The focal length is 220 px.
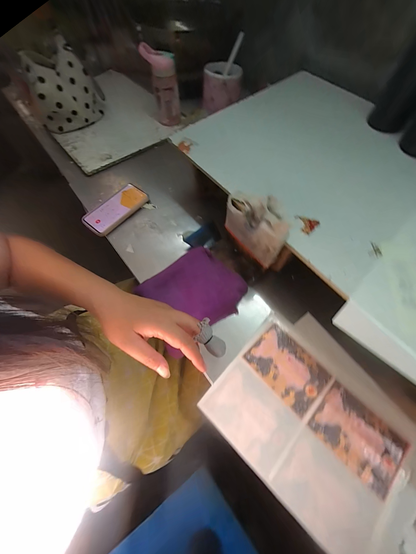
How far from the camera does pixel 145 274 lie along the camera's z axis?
0.49 meters

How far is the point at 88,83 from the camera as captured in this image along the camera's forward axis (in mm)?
571

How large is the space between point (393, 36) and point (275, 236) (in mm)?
643

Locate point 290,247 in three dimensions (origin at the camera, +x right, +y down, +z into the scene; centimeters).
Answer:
(13.4, -4.9, 35.2)

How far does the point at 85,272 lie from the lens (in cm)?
32.7

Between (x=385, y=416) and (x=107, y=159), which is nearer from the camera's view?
(x=385, y=416)

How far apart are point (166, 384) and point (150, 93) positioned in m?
0.85

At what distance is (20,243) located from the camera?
32.3 centimetres

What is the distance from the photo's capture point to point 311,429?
1.143ft

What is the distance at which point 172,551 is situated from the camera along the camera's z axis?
50.3 centimetres

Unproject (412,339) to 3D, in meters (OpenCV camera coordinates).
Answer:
(0.279, 0.085, 0.293)

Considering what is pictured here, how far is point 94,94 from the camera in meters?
0.61

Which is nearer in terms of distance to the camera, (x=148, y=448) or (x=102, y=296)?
(x=102, y=296)

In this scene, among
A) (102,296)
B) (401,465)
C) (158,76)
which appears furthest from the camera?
(158,76)

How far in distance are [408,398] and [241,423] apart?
0.938 feet

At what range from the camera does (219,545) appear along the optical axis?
50.9 centimetres

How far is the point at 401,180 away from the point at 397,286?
1.026 ft

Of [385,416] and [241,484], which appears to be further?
[241,484]

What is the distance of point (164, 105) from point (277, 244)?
2.110 ft

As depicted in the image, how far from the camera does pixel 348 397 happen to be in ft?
1.20

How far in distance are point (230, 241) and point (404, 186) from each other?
400 mm

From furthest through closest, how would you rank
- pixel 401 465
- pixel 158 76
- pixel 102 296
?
pixel 158 76 > pixel 401 465 > pixel 102 296

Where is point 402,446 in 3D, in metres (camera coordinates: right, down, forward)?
(0.306, 0.268, 0.339)
